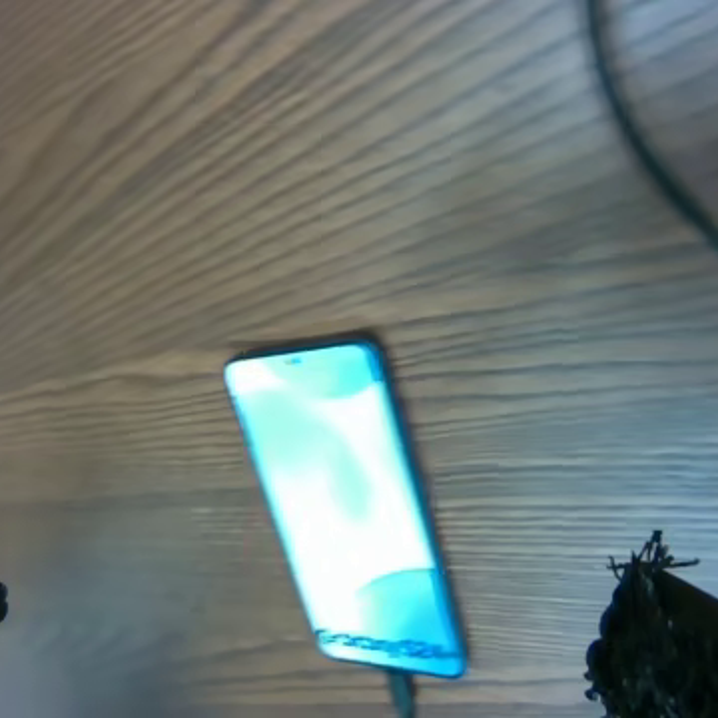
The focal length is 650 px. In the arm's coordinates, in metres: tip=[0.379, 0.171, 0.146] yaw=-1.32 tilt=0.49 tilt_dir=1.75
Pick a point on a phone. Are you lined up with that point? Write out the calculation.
Phone: pixel (314, 397)
Spot straight below the gripper: (515, 306)
Offset right in the image ≈ -0.073 m
Offset up in the image ≈ -0.048 m
Image right, in the arm's axes = (cos(yaw), sin(yaw)) = (cos(-1.32), sin(-1.32)) = (0.248, -0.969)
Image up, in the arm's axes = (-sin(yaw), cos(yaw)) = (0.969, 0.248)
Move = offset right * image right + offset up * image up = -0.073 * (0.248, -0.969) + (-0.048) * (0.969, 0.248) = (-0.065, 0.059) m
New position = tip + move = (0.379, 0.171) + (-0.065, 0.059) = (0.314, 0.230) m
Distance to move = sqrt((-0.065)^2 + 0.059^2) = 0.088 m
Lined up (within 0.02 m)? 0.088 >= 0.02, so no
